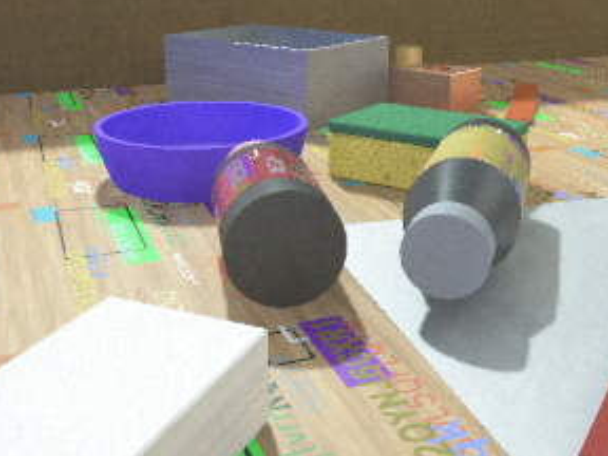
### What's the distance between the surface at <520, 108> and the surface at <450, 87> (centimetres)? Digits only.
6

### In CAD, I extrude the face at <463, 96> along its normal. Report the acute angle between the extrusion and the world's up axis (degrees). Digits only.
90

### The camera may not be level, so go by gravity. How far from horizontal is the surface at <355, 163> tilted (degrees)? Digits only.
90

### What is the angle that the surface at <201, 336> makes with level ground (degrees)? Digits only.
0

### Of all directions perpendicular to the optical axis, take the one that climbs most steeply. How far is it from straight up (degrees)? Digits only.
21

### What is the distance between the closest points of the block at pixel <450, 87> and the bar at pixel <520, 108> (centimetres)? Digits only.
2

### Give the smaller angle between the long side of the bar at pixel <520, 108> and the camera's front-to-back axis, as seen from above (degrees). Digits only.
18

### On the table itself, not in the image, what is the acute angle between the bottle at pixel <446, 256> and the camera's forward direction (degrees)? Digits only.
18

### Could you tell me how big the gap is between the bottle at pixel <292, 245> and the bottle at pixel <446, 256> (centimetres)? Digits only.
2

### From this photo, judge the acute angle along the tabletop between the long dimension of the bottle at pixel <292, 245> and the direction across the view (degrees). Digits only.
80

